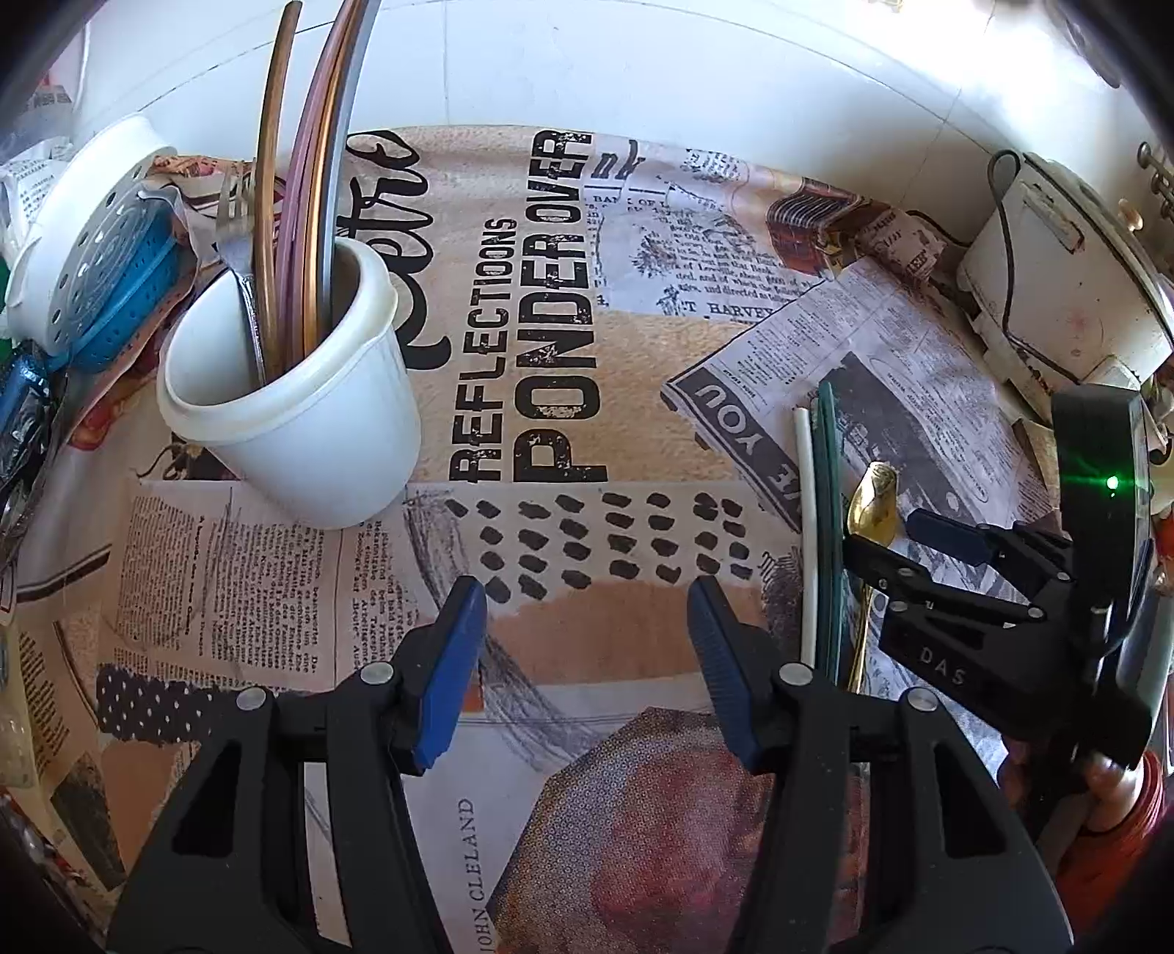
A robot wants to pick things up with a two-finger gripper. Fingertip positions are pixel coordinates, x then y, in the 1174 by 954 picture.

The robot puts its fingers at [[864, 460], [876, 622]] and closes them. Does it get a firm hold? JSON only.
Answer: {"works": true}

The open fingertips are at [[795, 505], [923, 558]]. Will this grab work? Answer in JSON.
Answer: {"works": false, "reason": "slips"}

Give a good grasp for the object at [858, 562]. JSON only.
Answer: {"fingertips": [[858, 619], [867, 462]]}

